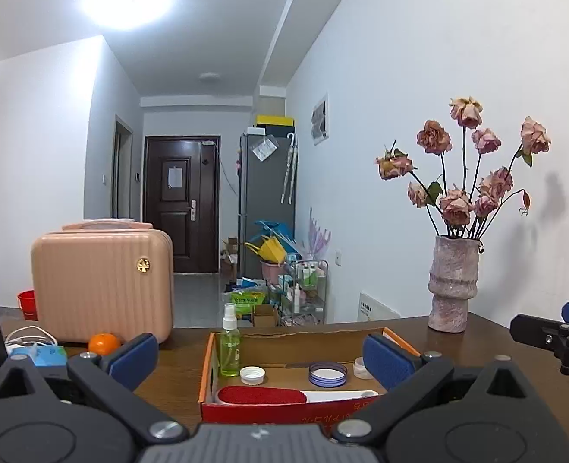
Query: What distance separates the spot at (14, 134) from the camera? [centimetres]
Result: 214.5cm
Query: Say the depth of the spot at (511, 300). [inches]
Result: 28.8in
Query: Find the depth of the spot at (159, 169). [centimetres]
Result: 458.0cm
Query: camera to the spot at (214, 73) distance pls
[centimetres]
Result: 360.6cm
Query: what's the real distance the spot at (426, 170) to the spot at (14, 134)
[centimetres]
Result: 330.9cm
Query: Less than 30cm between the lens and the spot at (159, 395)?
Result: No
